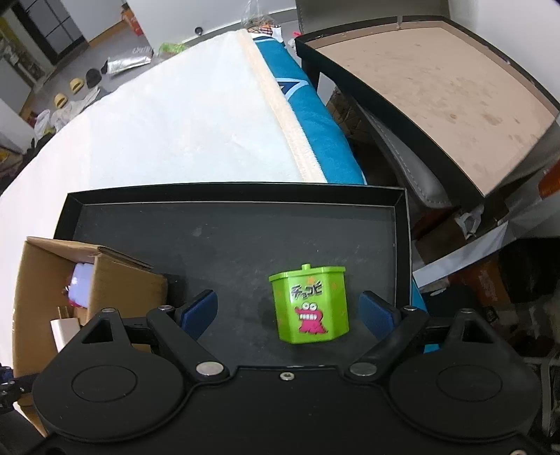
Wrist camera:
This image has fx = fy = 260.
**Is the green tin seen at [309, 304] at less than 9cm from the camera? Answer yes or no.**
no

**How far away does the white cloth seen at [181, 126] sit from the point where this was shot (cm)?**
31.0cm

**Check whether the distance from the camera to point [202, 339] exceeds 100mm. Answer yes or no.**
yes

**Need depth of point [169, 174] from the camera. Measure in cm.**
29.1cm

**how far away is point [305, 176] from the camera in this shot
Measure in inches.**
10.2in

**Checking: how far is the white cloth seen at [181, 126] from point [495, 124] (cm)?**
45.7cm

